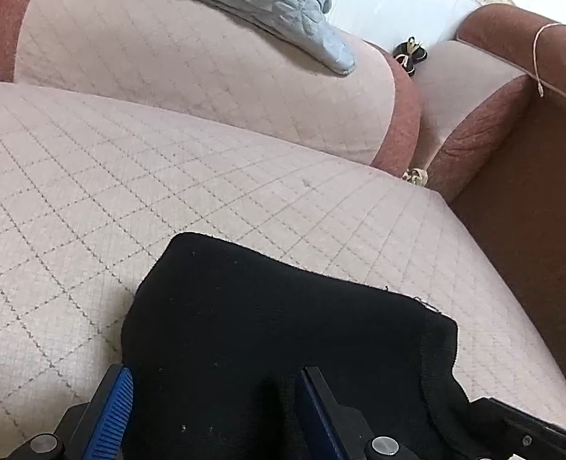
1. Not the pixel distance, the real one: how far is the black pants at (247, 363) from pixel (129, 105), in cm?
around 43.7 centimetres
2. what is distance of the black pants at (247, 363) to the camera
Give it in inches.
around 5.4 inches
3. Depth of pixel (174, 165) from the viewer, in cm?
around 35.1 centimetres
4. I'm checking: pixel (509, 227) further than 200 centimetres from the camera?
no
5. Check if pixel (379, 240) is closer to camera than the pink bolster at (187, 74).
yes
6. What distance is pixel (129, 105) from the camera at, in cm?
around 45.7 centimetres
